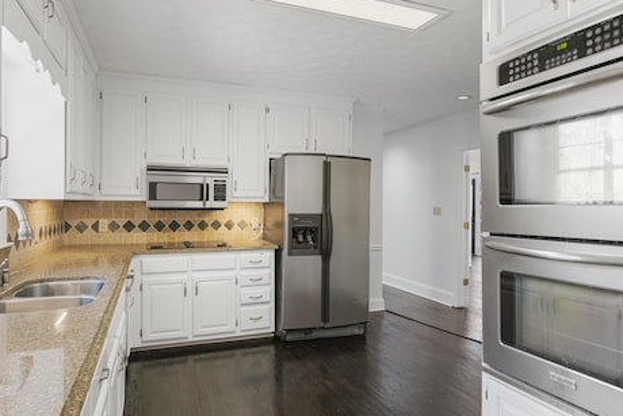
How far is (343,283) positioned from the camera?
4166 millimetres

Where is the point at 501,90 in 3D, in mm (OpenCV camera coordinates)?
(706, -441, 1559)

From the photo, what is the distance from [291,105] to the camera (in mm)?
4404

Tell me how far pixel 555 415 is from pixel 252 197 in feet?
10.9

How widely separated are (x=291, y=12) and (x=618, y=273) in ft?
7.07

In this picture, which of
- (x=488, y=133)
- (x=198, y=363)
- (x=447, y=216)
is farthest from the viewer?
(x=447, y=216)

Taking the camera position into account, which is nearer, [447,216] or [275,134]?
[275,134]

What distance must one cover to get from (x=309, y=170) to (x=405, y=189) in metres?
2.70

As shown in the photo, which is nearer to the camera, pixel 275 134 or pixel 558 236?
pixel 558 236

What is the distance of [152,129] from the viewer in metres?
3.84

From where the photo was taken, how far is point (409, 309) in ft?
17.1

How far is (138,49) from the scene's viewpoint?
123 inches

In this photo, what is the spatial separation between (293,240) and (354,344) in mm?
1164

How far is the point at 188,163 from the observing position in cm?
399

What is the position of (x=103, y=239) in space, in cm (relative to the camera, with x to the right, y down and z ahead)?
(-206, 31, 391)

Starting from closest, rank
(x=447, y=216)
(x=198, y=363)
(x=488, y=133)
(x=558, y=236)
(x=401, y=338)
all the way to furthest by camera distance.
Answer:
(x=558, y=236) < (x=488, y=133) < (x=198, y=363) < (x=401, y=338) < (x=447, y=216)

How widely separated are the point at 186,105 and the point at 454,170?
3.39 m

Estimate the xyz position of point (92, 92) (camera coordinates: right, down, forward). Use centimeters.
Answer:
(-191, -100, 344)

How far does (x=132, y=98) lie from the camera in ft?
12.4

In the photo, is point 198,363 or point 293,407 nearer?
point 293,407

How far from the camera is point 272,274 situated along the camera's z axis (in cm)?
405

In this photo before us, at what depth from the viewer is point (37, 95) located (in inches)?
92.0

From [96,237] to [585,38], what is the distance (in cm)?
402
